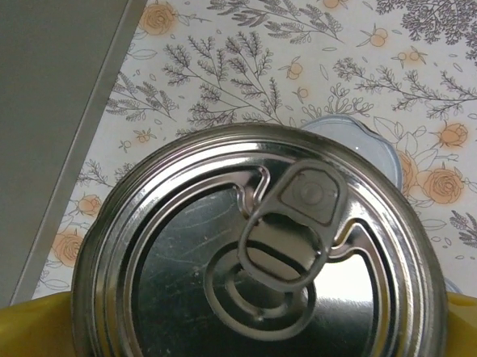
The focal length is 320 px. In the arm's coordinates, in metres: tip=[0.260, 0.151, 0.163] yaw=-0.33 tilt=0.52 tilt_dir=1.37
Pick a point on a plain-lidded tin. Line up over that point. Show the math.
Plain-lidded tin: pixel (254, 251)
Going straight down, the gripper lands at: (245, 304)
Offset right in the image ≈ 0.004 m
Offset up in the image ≈ 0.017 m
Image right, in the arm's axes = (cos(yaw), sin(yaw)) = (cos(-0.33), sin(-0.33)) = (0.946, -0.324)
Image up, in the arm's axes = (-sin(yaw), cos(yaw)) = (0.324, 0.946)
Move = offset right * image right + offset up * image up = 0.004 * (0.946, -0.324) + 0.017 * (0.324, 0.946) = (0.009, 0.015) m
Target = tip + move = (0.260, 0.151) + (0.009, 0.015) = (0.269, 0.166) m
Distance to move = sqrt(0.009^2 + 0.015^2) = 0.017 m
Lined up before the move (within 0.02 m)? 0.017 < 0.02, so yes
